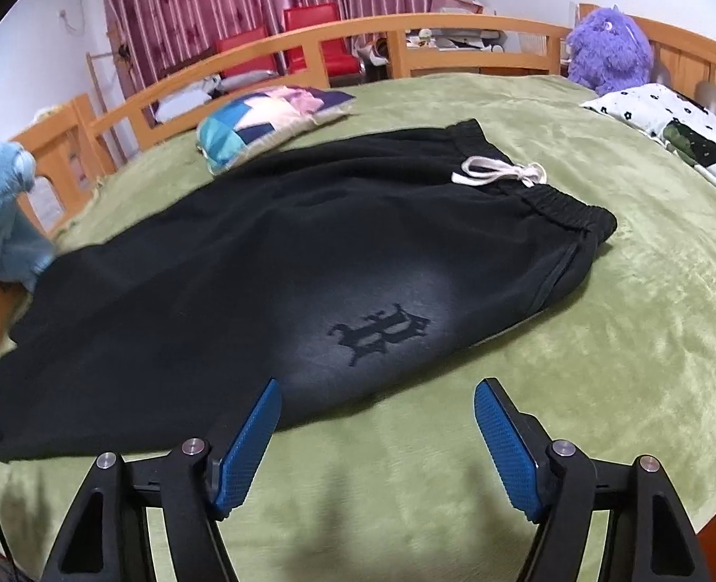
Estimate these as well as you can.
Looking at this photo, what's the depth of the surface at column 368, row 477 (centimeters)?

17.3

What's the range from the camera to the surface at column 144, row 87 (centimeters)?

164.5

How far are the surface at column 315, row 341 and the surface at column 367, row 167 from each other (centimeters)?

25.0

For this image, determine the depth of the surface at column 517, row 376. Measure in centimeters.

20.0

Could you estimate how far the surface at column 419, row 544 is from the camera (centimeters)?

13.8

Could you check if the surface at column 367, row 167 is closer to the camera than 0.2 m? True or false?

false

